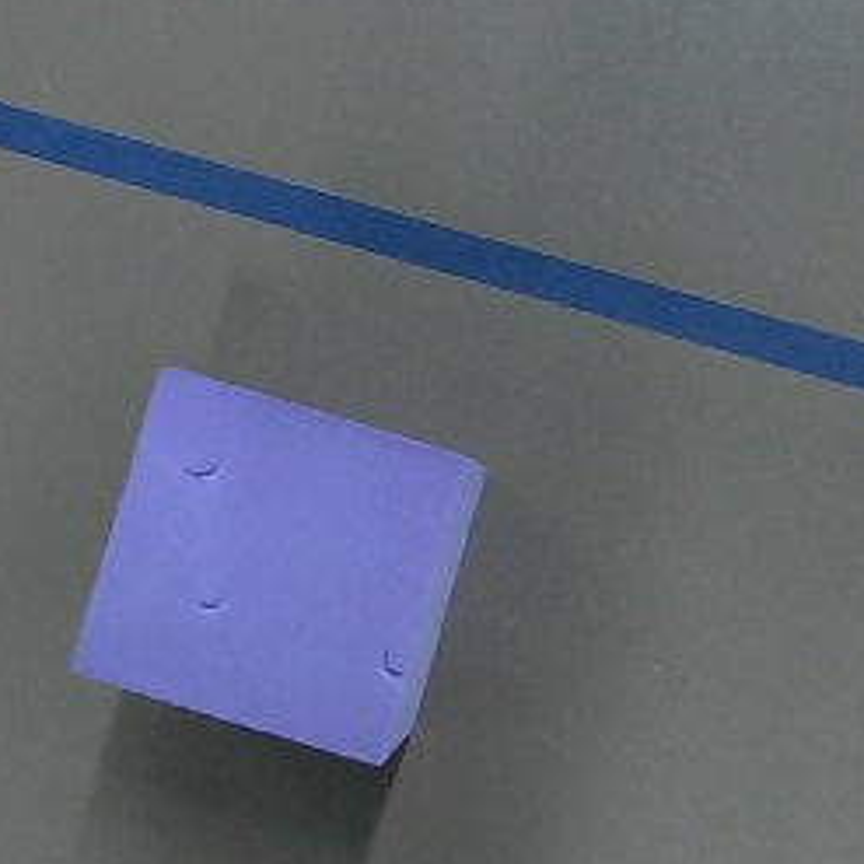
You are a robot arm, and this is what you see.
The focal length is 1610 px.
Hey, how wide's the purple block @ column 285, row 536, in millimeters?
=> roughly 64 millimeters
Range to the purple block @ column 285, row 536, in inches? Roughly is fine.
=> The camera is 12 inches from the purple block @ column 285, row 536.
